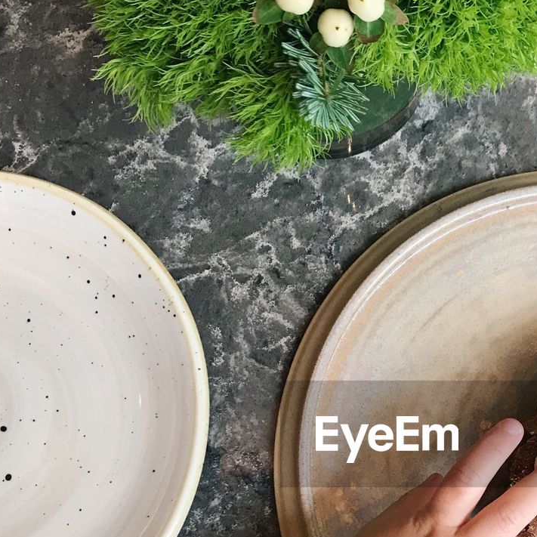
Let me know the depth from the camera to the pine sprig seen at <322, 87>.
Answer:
Maybe 392 millimeters.
